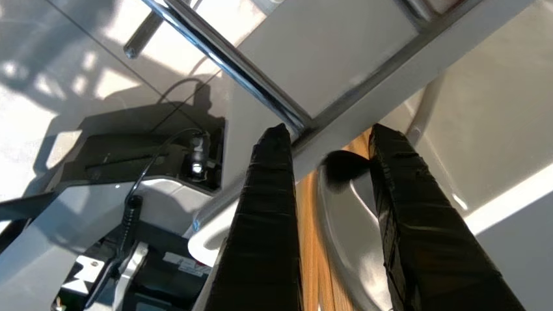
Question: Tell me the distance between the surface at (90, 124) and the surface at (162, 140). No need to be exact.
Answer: 0.19 m.

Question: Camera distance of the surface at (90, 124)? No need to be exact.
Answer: 0.83 m.

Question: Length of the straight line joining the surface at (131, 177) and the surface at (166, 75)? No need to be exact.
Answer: 0.25 m.

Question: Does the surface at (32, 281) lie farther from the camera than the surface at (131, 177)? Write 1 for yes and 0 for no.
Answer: 1

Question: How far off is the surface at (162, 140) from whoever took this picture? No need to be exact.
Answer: 0.73 m.

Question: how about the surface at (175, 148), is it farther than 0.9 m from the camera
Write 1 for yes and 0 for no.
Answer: 0

